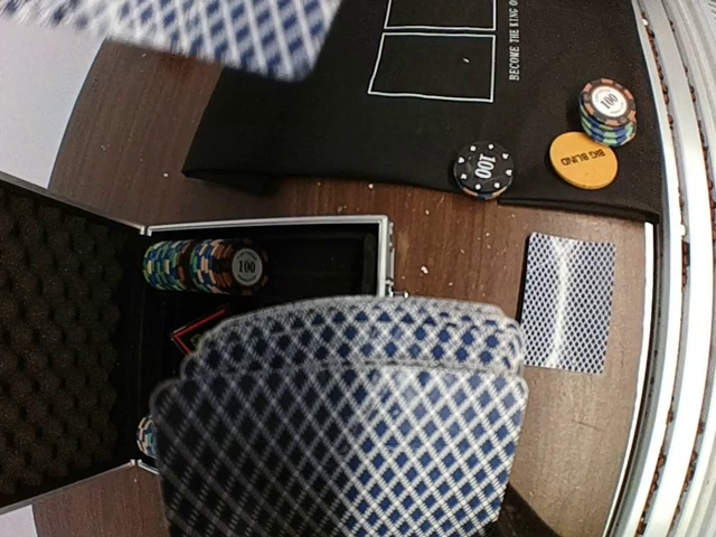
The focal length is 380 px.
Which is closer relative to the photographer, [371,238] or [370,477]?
[370,477]

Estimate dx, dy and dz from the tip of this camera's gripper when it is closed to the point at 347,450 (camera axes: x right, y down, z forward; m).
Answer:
(-0.004, -0.026, -0.040)

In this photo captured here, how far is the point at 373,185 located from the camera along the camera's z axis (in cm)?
26.5

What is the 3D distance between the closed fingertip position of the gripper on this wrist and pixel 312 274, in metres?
0.179

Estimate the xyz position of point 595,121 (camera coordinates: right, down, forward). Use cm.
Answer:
(15.2, -10.6, 20.6)

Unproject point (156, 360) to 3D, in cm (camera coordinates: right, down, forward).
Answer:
(-17.3, 6.7, 26.8)

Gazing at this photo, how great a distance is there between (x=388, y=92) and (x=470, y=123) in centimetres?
6.9

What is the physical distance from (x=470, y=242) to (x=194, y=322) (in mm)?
220

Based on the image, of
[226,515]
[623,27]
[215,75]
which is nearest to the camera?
[226,515]

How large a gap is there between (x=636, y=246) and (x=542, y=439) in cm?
14.3

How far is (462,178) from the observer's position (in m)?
0.229

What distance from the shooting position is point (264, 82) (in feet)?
0.971

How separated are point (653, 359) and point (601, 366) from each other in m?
0.044

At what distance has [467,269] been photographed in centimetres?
24.0

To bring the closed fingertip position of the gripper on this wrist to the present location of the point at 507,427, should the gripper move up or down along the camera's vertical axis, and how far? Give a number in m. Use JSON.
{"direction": "up", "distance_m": 0.027}

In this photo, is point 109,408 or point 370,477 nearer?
point 370,477

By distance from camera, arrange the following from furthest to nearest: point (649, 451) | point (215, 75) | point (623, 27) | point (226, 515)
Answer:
point (215, 75) → point (623, 27) → point (649, 451) → point (226, 515)

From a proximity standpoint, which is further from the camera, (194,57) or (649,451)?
(194,57)

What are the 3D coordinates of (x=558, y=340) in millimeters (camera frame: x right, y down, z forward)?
(118, 38, 212)

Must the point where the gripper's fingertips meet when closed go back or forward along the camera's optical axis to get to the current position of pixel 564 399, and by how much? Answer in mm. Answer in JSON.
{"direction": "forward", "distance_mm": 117}

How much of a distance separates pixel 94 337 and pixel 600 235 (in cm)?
37.4

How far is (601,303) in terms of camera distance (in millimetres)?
205

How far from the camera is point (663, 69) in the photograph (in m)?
0.214

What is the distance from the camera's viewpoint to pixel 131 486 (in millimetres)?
292

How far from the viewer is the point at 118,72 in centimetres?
39.2

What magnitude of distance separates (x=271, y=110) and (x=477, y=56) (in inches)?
6.84

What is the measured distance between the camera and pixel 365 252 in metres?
0.219
